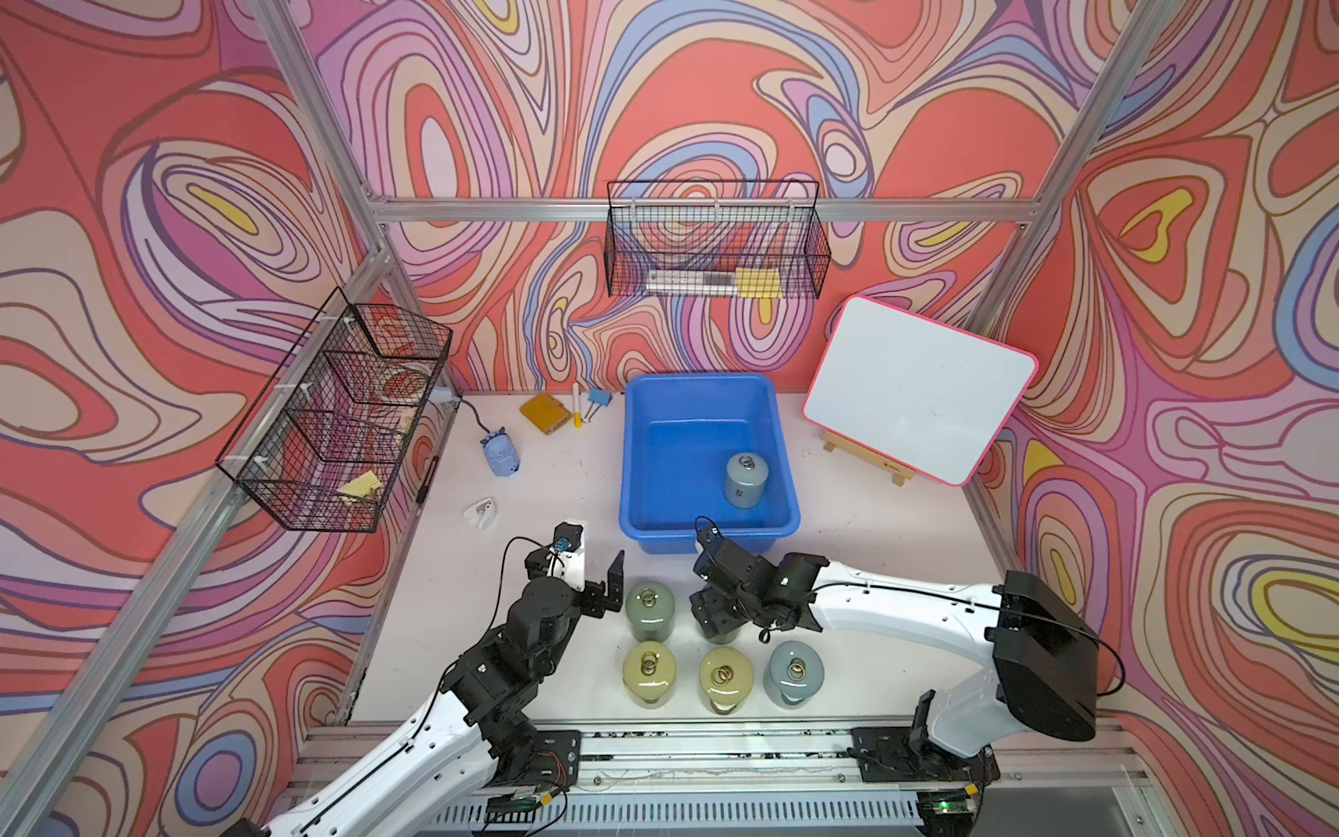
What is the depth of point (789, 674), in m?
0.738
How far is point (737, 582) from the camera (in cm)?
62.5
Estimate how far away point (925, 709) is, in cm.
66.9
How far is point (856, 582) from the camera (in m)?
0.547
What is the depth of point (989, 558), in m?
0.957
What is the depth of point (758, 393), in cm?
108.1
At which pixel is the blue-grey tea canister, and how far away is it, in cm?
(794, 671), 74.0 cm
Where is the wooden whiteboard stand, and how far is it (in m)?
(902, 476), 1.026 m
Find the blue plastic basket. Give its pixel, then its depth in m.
(679, 434), 1.176 m
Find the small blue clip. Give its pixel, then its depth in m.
(600, 398), 1.212 m
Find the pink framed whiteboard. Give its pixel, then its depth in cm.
(934, 411), 97.4 cm
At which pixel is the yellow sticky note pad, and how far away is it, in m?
(544, 410), 1.181 m
